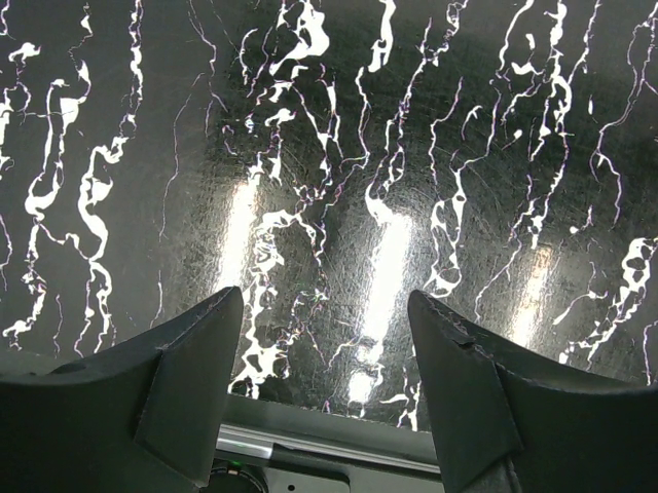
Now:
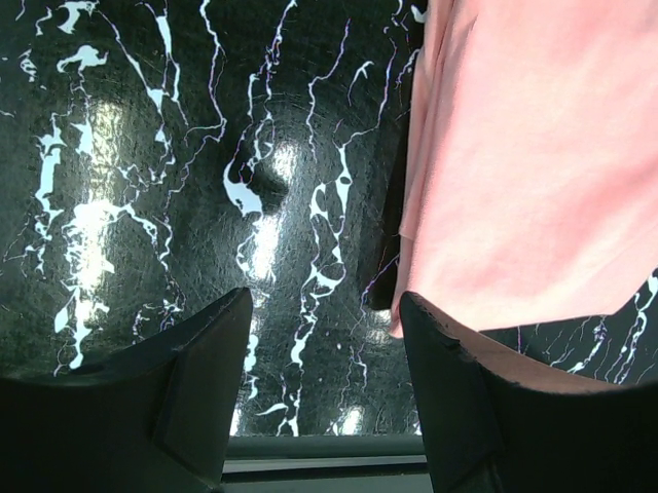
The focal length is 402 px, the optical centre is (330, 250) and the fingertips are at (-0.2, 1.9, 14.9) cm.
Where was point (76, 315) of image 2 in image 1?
[255, 296]
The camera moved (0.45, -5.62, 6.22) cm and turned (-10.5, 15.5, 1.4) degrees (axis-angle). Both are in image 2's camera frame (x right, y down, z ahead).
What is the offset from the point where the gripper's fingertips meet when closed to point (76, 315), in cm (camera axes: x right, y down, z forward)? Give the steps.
In image 1: (255, 296)
Lens distortion: small
Without the rotation = (255, 296) rotated by (10.5, -15.5, -1.4) degrees = (134, 226)
Disparity in y = 226 - 315 = -89 px
Pixels from centre = 226 - 250 = -24 px
Depth = (focal length × move down - pixels from centre × move ahead) / disparity = (402 × (-5.62) - (-24) × 6.22) / (-89) = (-2259.24 - (-149.28)) / (-89) = -2109.96 / (-89) = 23.7 cm
Right of the camera ≈ -15.2 cm
Down from the camera ≈ 3.9 cm
Offset = (right, down, depth) - fingertips = (-15.2, 3.9, 23.7) - (-0.2, 1.9, 14.9) = (-15.0, 2.0, 8.8) cm
Between the fingers? no
